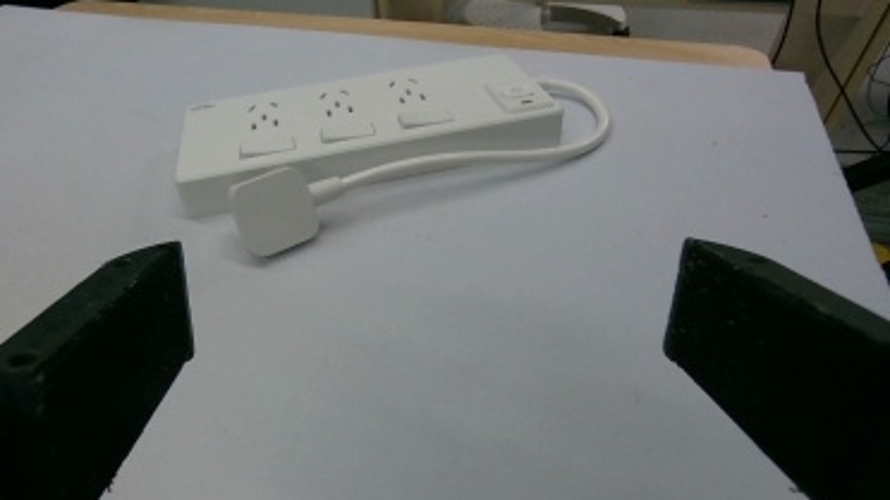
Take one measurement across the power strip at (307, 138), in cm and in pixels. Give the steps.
True size ~ 20.8 cm
Edge pixels: (178, 164), (544, 92)
Size in pixels = sqrt((544 - 178)**2 + (164 - 92)**2) = 373 px
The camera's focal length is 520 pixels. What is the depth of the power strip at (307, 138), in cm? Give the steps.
Distance from the camera = focal length * true size / size in pixels = 520 * 20.8 / 373 = 29.0 cm
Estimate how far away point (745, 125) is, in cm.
30.5
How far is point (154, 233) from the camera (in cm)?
27.0
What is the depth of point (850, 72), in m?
1.209
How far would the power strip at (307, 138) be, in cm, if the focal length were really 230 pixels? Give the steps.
Distance from the camera = focal length * true size / size in pixels = 230 * 20.8 / 373 = 12.8 cm
